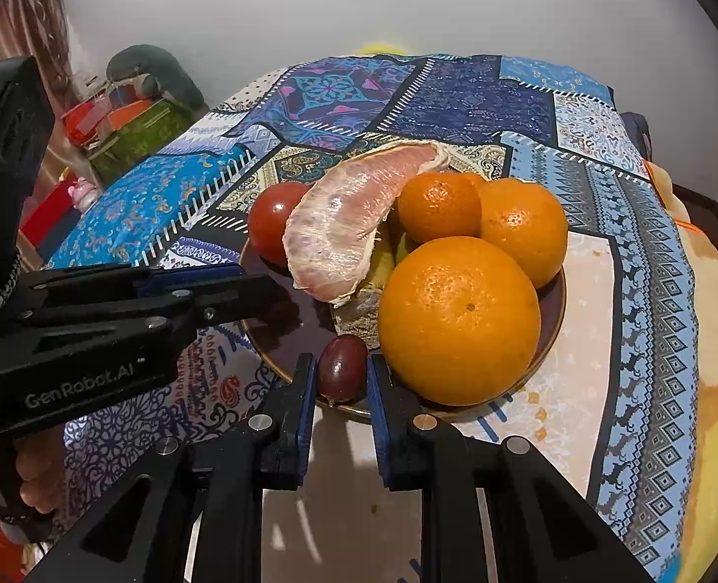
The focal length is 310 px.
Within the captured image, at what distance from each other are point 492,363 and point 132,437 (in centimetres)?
19.9

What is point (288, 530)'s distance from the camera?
0.336 ft

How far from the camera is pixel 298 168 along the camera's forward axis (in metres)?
0.287

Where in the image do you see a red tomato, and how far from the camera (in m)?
(272, 220), 0.162 m

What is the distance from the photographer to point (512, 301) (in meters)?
0.094

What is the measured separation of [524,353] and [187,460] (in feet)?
0.363

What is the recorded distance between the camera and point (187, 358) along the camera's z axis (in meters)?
0.169

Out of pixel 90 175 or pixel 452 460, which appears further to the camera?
pixel 90 175

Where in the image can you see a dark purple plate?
(292, 339)

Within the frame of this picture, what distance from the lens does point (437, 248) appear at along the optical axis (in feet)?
0.353

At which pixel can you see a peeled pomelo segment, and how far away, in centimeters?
(342, 225), 13.3 centimeters

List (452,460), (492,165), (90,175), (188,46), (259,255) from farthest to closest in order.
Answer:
(90,175) > (188,46) > (492,165) > (259,255) > (452,460)

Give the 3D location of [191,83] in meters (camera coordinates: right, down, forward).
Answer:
(-0.780, -1.005, 1.053)

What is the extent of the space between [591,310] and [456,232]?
0.107m

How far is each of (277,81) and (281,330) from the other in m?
0.442

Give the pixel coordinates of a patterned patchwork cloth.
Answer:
(644, 260)

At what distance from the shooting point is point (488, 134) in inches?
11.05

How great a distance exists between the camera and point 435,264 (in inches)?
4.05

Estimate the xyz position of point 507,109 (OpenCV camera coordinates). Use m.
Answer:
(0.188, -0.223, 0.300)

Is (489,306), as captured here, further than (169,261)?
No

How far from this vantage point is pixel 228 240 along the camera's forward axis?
223 mm
